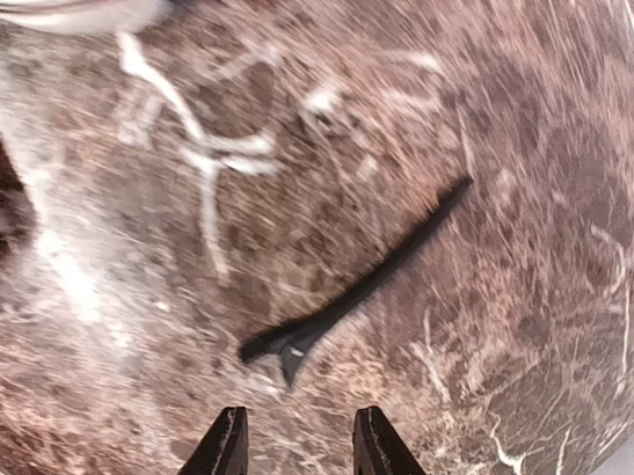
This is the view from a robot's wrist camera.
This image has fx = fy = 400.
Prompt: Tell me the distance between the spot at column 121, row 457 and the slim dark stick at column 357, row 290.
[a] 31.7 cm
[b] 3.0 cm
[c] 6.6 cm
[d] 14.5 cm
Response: [d]

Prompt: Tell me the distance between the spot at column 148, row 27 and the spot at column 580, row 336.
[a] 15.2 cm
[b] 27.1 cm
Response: [b]

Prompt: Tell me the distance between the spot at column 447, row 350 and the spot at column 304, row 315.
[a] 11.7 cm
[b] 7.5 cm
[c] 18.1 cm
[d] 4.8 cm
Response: [b]

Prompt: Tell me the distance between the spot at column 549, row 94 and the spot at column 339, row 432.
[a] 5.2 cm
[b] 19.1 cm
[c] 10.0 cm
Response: [b]

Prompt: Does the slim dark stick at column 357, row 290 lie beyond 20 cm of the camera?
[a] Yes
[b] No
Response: [b]

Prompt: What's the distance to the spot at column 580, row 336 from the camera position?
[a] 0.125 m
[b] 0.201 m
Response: [b]

